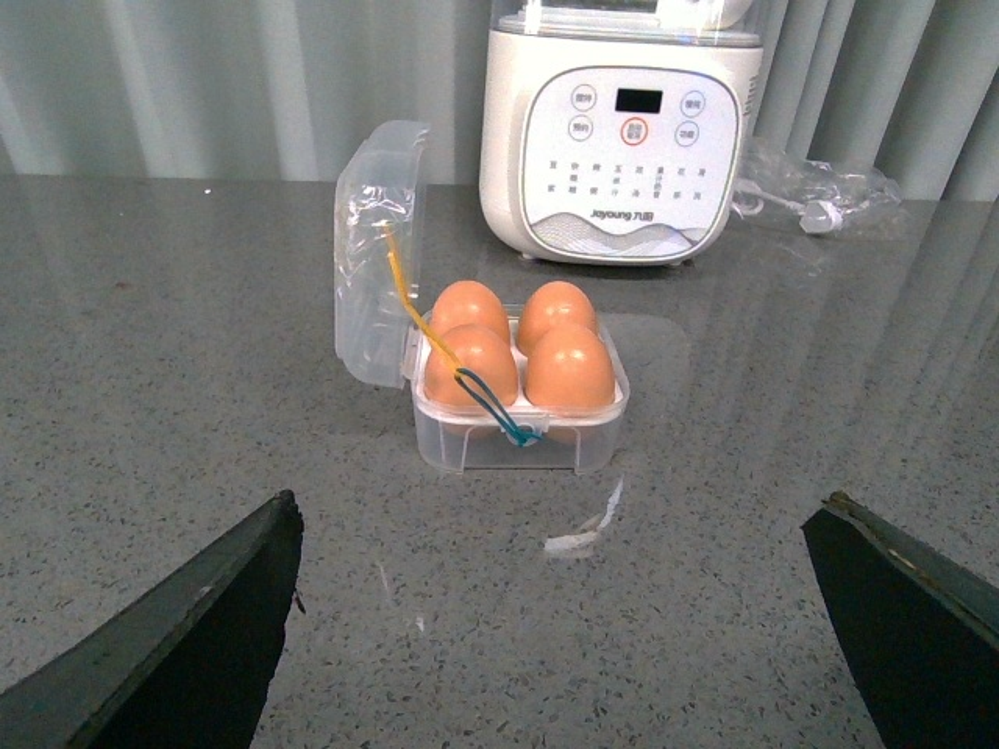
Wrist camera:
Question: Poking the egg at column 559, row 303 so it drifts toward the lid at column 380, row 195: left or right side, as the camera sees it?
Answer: right

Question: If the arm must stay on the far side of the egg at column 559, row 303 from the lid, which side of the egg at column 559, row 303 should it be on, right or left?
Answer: right

